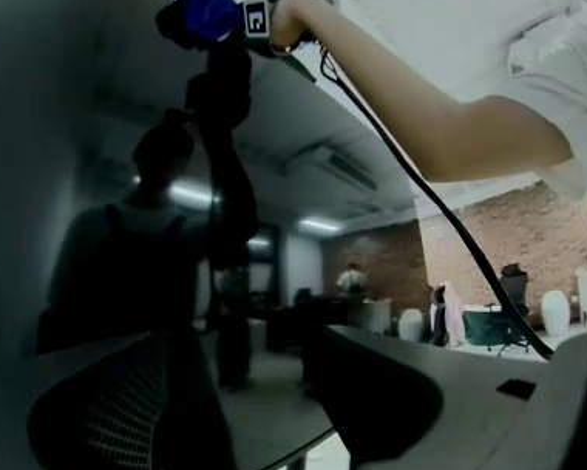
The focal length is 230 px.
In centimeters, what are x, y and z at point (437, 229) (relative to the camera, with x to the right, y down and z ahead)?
(279.6, -6.5, 431.7)

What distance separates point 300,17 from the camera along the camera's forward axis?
0.229 m

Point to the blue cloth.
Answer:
(204,5)

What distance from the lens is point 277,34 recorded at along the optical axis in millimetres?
247

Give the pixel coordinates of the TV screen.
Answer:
[3,209]

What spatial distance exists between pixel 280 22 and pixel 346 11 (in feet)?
4.923

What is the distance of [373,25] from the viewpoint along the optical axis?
1.241 metres

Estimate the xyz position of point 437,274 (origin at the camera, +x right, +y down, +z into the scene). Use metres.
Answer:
(2.713, 0.759, 4.188)

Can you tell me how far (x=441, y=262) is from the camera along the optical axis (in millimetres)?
4178

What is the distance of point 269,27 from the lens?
0.242 m

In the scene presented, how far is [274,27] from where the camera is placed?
0.786ft

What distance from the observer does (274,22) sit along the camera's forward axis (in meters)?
0.235

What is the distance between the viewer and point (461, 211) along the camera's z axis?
3954 millimetres
